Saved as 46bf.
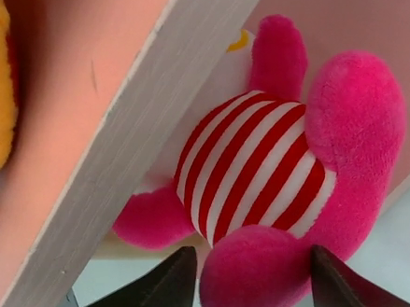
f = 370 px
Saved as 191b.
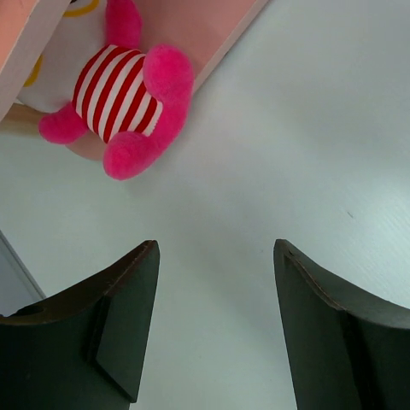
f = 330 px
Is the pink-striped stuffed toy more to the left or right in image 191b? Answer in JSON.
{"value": "left"}

